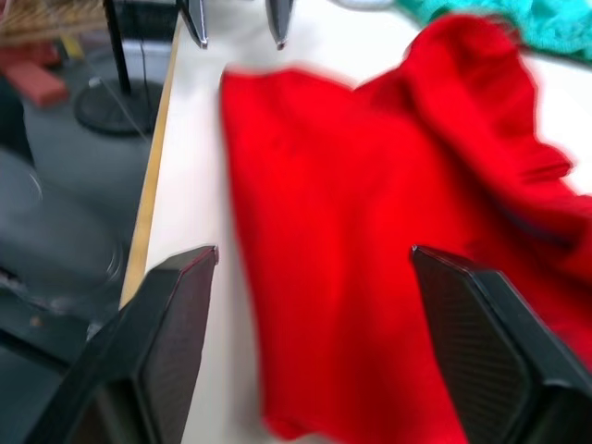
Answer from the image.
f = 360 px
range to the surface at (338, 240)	6 in.
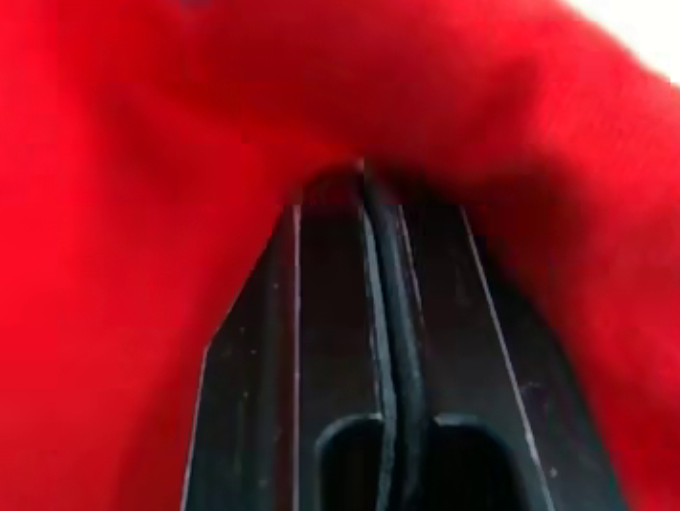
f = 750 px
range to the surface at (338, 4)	3 in.
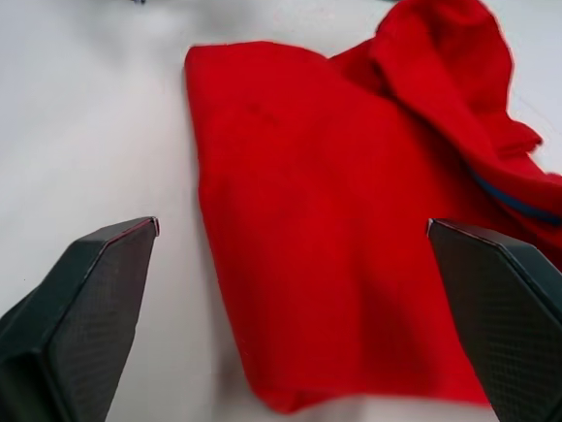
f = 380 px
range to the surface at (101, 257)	3 in.
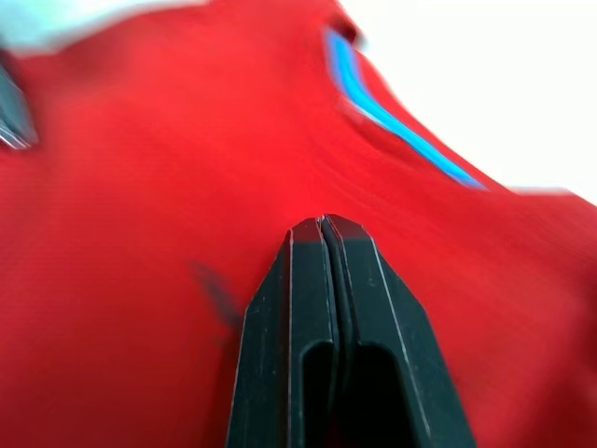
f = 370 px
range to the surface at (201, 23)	6 in.
